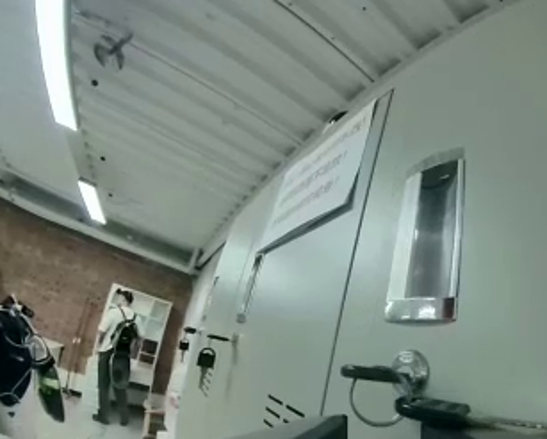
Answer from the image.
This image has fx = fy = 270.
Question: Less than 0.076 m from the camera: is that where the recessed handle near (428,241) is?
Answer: no

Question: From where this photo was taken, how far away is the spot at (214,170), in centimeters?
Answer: Close to 260.7 cm.

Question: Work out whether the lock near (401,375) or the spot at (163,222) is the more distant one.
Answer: I'd go with the spot at (163,222).

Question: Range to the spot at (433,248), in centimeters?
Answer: Roughly 10.8 cm from the viewpoint.

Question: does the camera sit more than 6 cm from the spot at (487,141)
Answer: yes

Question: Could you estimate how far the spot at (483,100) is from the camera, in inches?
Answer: Approximately 5.2 in.

